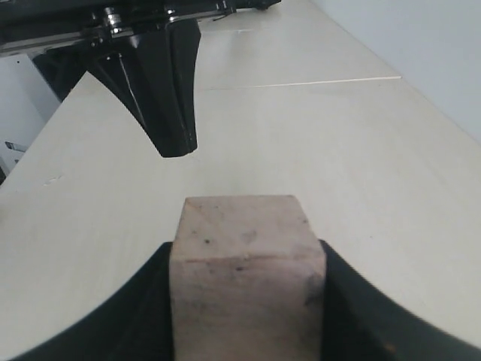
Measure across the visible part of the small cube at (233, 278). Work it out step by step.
Physical size ≈ 3.8 cm
Edges: (169, 278), (325, 278)
Size in pixels = 325 - 169 = 156 px
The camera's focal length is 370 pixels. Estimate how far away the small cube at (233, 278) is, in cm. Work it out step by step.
Depth = focal length * physical size / size in pixels = 370 * 3.8 / 156 = 9.0 cm
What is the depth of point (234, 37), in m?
1.07
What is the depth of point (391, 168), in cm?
51.8
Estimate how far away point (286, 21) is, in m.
1.20
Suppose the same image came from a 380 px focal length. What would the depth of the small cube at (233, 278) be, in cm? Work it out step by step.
Depth = focal length * physical size / size in pixels = 380 * 3.8 / 156 = 9.3 cm
